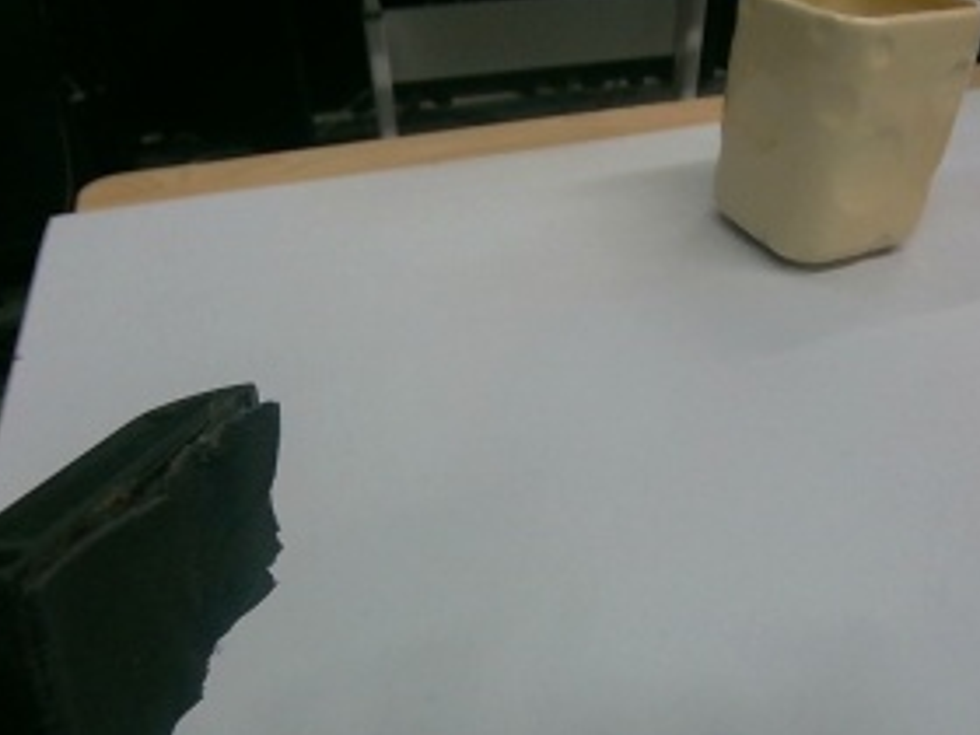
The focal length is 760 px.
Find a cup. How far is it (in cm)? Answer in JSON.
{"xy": [855, 47], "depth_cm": 29.0}
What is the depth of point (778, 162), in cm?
33.7
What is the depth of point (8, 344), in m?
1.216
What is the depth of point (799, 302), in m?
0.336
